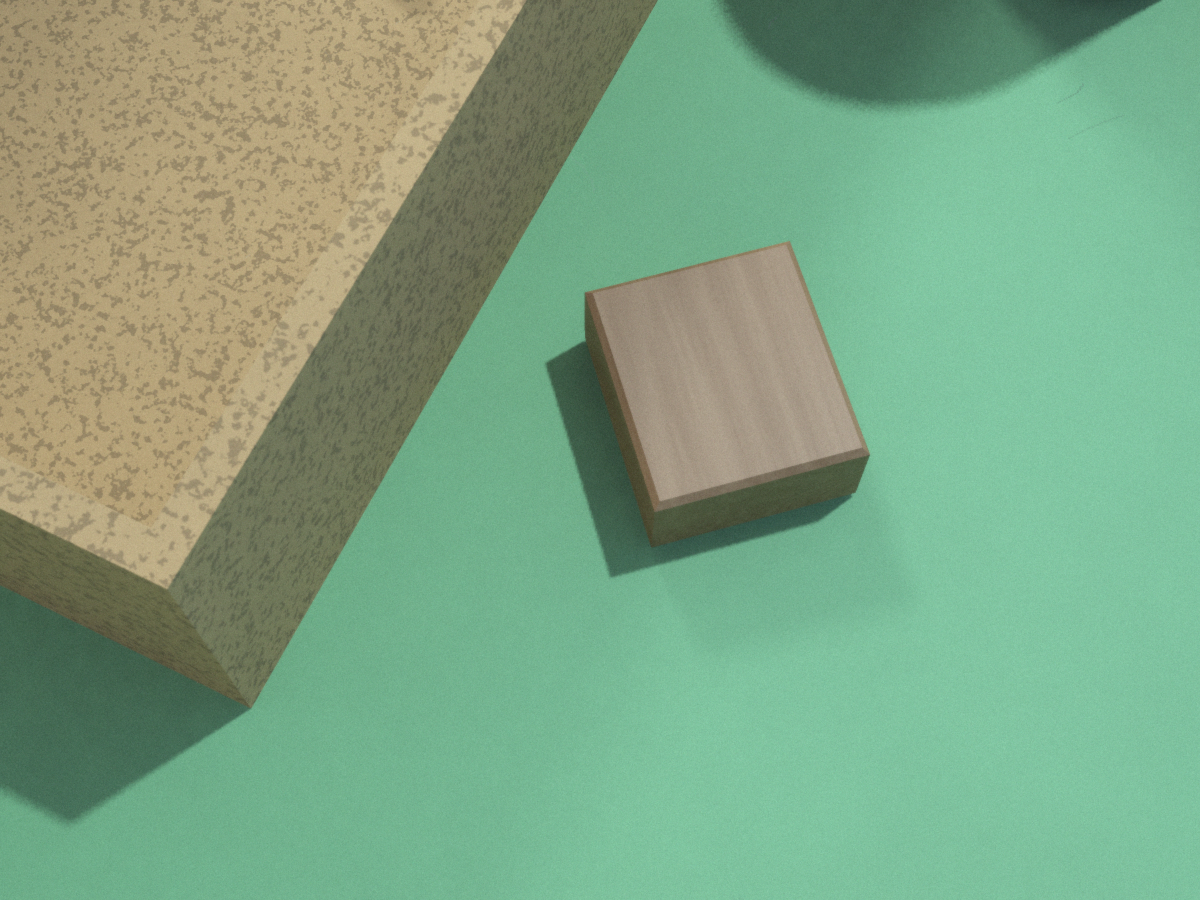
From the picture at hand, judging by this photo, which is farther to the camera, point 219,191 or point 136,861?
point 219,191

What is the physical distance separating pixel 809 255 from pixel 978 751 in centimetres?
11.5

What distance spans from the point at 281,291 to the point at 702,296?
3.67 inches

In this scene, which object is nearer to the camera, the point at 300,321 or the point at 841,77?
the point at 300,321

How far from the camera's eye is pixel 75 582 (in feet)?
1.023

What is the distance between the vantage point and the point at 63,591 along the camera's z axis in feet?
1.071

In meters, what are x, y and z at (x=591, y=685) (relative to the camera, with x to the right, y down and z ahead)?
(-0.002, 0.047, 0.349)

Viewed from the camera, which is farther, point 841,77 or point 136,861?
point 841,77

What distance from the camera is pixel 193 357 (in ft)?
1.225

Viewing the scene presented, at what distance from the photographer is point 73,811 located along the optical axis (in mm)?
338

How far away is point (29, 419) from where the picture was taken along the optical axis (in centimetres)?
36.7

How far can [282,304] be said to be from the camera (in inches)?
14.90

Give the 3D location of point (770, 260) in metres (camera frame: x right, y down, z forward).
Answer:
(0.035, -0.039, 0.360)

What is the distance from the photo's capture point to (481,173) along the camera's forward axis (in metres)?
0.341

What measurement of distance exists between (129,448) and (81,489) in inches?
0.51

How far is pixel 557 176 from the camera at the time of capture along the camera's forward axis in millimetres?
395

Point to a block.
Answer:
[723,393]

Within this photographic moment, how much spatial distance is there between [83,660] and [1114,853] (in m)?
0.207
